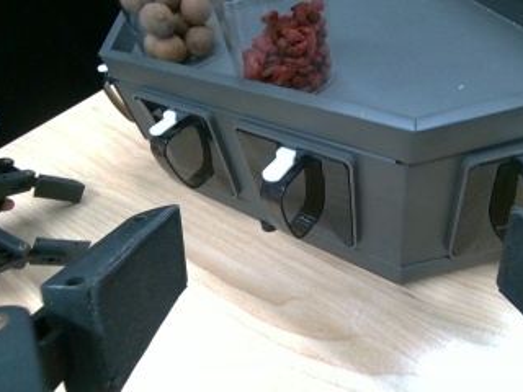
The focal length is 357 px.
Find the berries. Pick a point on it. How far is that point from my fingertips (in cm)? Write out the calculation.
Where the fingertips would meet: at (337, 216), depth ≈ 11.2 cm
Berries: at (286, 45), depth ≈ 19.8 cm
Forward = object depth - fingertip depth = 19.8 - 11.2 = 8.6 cm
Right of the fingertips ≈ -2.2 cm
Down from the fingertips ≈ -9.1 cm
Straight-line distance = √(forward² + right² + down²) = √(8.6² + (-2.2)² + (-9.1)²) = 12.7 cm
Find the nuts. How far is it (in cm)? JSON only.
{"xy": [167, 28], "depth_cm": 25.2}
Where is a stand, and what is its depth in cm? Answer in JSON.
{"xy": [420, 154], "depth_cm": 16.3}
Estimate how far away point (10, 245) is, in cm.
26.5
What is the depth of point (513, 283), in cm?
9.0
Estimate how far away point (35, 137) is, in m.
0.477
